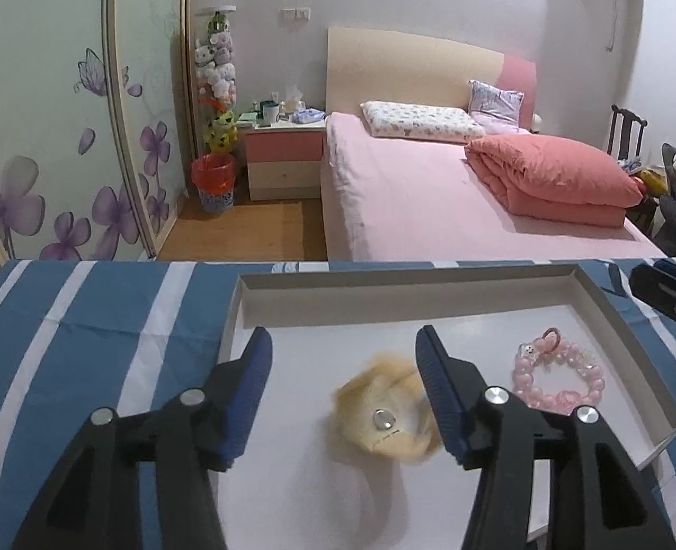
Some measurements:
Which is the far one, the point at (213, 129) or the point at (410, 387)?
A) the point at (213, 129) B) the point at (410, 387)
A
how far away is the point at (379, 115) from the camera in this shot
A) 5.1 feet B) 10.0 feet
A
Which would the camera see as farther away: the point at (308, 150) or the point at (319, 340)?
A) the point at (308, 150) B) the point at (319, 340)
A
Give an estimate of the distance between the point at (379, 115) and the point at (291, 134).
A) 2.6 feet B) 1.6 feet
B
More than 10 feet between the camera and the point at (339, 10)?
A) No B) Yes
A
